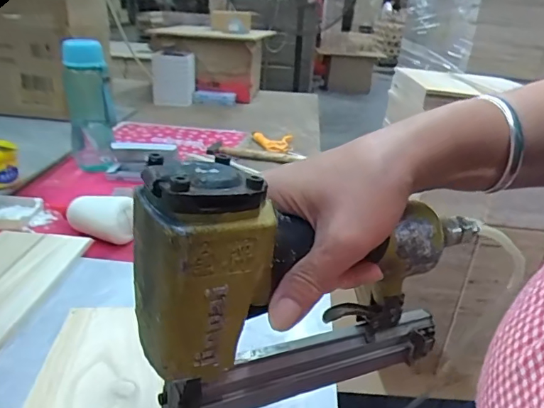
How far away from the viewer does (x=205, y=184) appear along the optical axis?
0.203 meters

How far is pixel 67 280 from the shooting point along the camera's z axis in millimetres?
522

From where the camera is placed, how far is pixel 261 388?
283mm

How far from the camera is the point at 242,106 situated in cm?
141.4

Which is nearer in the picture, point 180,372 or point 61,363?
point 180,372

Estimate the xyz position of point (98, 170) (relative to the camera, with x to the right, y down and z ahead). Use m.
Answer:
(-0.341, -0.065, 0.902)

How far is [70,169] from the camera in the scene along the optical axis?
884mm

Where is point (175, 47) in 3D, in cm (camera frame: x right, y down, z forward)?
(-29.5, -47.4, 139.6)

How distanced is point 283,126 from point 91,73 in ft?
1.763

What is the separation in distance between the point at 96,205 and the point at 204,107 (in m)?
0.841

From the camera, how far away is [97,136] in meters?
0.903

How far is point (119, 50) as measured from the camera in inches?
87.33

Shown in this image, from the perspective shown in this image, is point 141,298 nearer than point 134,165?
Yes

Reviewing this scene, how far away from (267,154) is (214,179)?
79.6 centimetres

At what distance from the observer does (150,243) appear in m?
0.202

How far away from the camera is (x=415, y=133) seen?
0.839ft

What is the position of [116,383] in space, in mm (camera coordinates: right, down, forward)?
(-107, 123, 315)

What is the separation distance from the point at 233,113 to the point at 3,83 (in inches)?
23.00

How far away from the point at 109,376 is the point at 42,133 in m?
0.917

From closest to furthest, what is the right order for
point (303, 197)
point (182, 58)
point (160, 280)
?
point (160, 280)
point (303, 197)
point (182, 58)

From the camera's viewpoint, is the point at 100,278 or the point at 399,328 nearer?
the point at 399,328

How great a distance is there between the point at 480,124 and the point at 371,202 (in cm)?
8.9

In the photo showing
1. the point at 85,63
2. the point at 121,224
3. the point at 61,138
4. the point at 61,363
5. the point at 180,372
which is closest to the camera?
the point at 180,372
